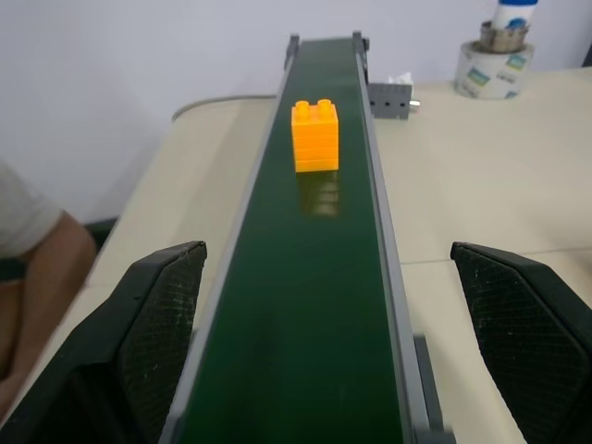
Question: I'm wondering how far the point at (36, 242) is from the block at (314, 136). Write "None" for anything that's not in the picture.
Answer: About 58.1 cm, straight-line.

Question: What depth does the camera see the point at (419, 378) at?
Answer: About 12.9 cm.

